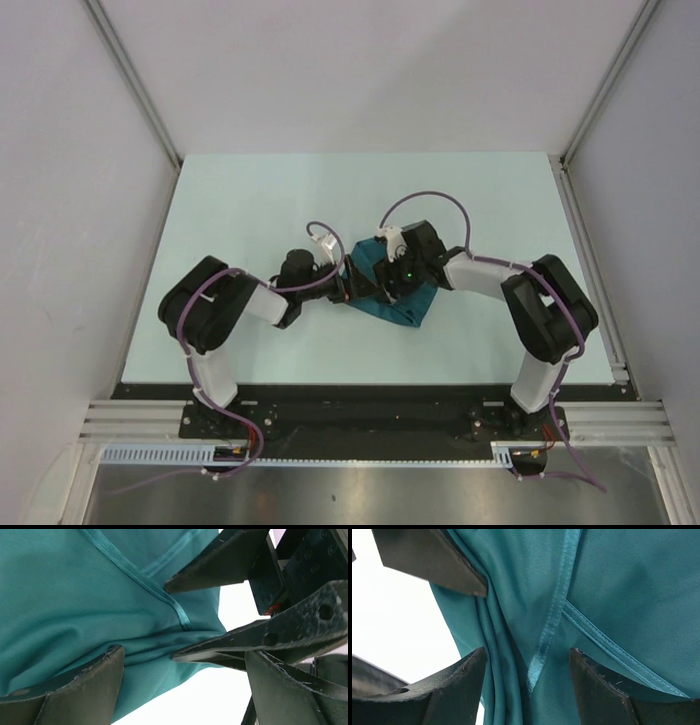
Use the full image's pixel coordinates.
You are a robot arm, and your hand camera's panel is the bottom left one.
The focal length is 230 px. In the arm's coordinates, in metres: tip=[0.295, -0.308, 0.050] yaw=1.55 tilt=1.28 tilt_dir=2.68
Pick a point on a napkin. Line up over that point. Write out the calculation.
Napkin: pixel (69, 581)
Going straight down, the gripper lands at: (140, 652)
Gap right in the picture ≈ -0.058 m
Gap up in the picture ≈ 0.041 m
Picture right, in the arm's axes = (cos(yaw), sin(yaw)) = (cos(1.55), sin(1.55)) = (0.021, 1.000)
Picture up, in the arm's axes = (-sin(yaw), cos(yaw)) = (-1.000, 0.021)
Move = gap right * picture right + gap up * picture up = -0.058 * (0.021, 1.000) + 0.041 * (-1.000, 0.021) = (-0.042, -0.057) m
New position = tip + move = (0.295, -0.308) + (-0.042, -0.057) = (0.253, -0.365) m
Length of the move = sqrt((-0.042)^2 + (-0.057)^2) = 0.071 m
Lined up before the move (within 0.02 m)? 0.071 >= 0.02, so no
